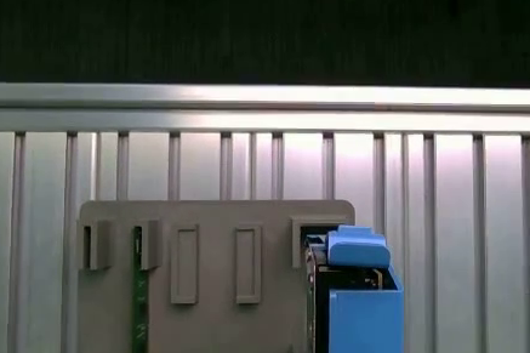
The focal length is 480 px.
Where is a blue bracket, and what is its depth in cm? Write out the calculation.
Pixel: (366, 316)
Edges: (329, 306), (403, 305)
Span in pixels = sqrt((403 - 329)^2 + (306 - 305)^2) = 74 px
Real span: about 1.9 cm
Distance from the camera = focal length * real span / span in pixels = 480 * 1.9 / 74 = 12.3 cm
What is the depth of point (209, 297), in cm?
35.5
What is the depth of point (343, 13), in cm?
119.3
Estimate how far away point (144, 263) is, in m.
0.334
